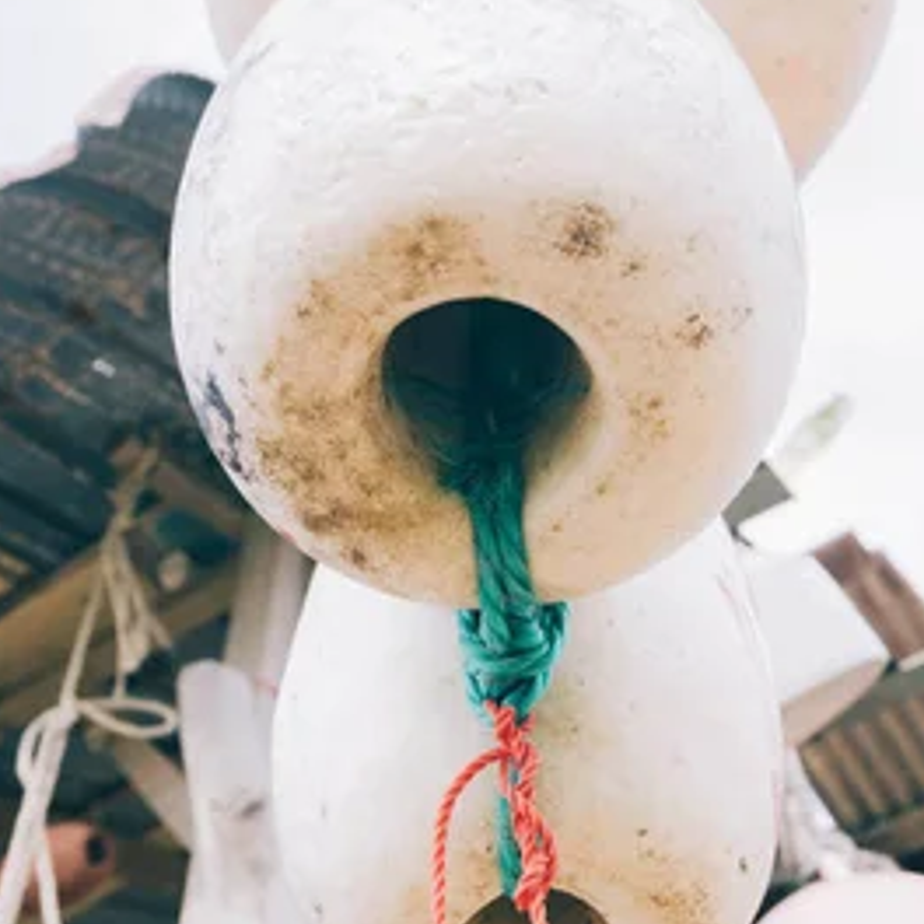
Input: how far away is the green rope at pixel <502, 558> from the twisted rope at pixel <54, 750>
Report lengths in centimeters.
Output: 58.5 centimeters
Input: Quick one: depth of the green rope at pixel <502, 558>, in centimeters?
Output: 42.4 centimeters
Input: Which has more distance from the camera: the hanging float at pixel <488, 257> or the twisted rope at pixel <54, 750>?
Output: the twisted rope
